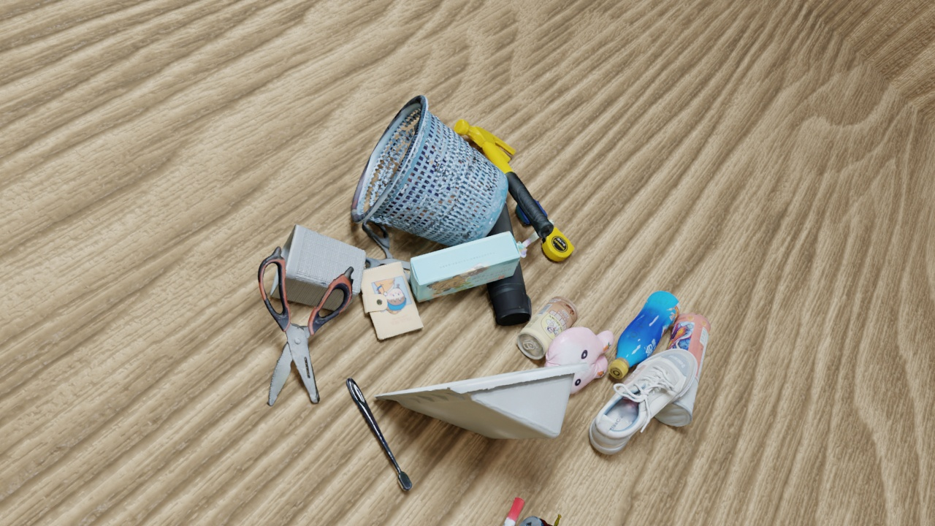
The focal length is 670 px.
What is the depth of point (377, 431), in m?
0.950
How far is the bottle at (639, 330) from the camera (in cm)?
122.9
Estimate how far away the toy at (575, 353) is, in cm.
112.8
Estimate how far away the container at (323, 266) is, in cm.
99.8
